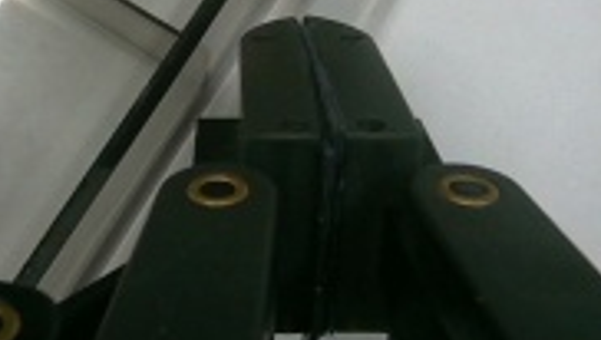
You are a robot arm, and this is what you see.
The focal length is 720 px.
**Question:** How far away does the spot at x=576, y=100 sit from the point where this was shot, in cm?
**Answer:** That's 11.8 cm.

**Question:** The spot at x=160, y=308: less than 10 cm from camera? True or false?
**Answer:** true

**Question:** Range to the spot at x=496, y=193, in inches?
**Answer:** 3.0 in from the camera.

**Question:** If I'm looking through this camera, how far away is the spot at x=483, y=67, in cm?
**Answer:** Somewhere near 11.8 cm.

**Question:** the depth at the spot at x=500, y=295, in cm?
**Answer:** It's roughly 6.3 cm from the lens.

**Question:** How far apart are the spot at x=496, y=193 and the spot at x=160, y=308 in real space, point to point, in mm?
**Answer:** Around 37 mm, point to point.

